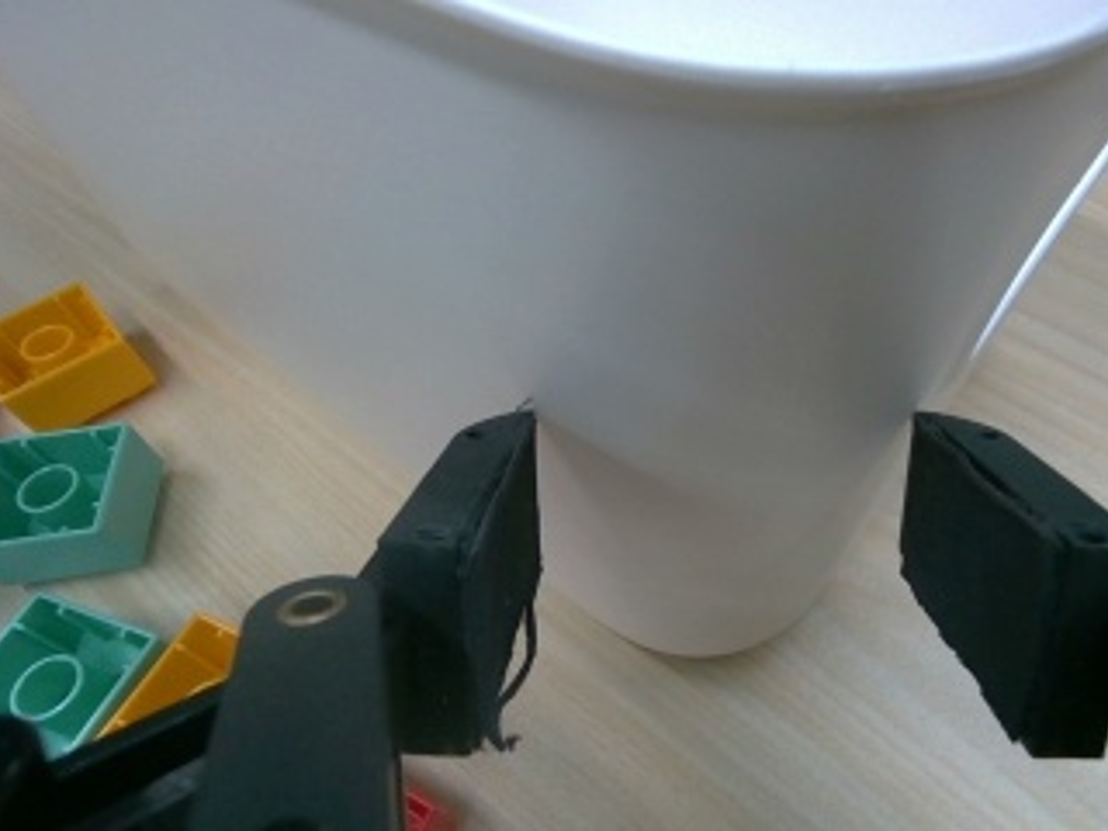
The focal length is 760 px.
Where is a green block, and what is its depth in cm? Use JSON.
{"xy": [60, 503], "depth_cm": 17.5}
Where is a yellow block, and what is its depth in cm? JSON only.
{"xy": [60, 354], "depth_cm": 20.2}
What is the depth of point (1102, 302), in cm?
24.8
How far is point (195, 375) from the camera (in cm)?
22.5
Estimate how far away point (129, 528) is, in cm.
18.1
